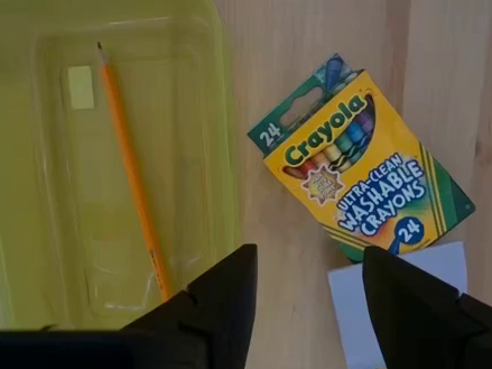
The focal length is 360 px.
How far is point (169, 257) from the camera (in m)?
0.233
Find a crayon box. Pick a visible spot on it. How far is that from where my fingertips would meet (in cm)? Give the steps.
Where the fingertips would meet: pixel (316, 266), depth ≈ 11.0 cm
Crayon box: pixel (361, 166), depth ≈ 19.7 cm
Ahead = object depth - fingertip depth = 19.7 - 11.0 = 8.7 cm
Right of the fingertips ≈ 3.3 cm
Down from the fingertips ≈ -3.9 cm
Straight-line distance = √(ahead² + right² + down²) = √(8.7² + 3.3² + (-3.9)²) = 10.1 cm
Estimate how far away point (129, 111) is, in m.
0.219
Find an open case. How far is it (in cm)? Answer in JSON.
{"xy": [90, 166], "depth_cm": 22.5}
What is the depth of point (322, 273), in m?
0.233
